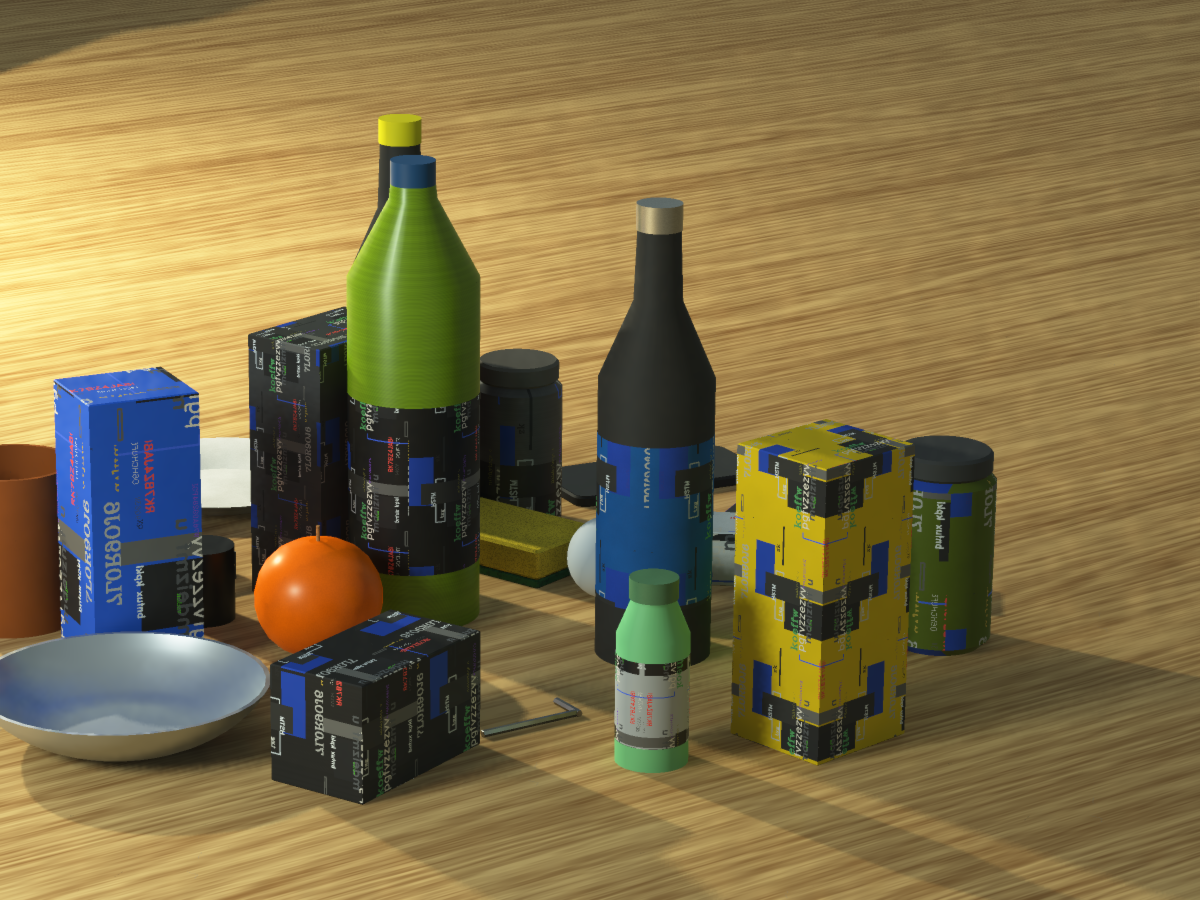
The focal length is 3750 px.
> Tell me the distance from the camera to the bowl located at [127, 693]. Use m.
It's roughly 2.36 meters from the lens.
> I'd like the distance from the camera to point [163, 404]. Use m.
2.36 meters, roughly.
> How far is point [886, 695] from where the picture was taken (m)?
Somewhere near 2.30 meters.
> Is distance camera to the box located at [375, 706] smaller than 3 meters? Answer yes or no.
yes
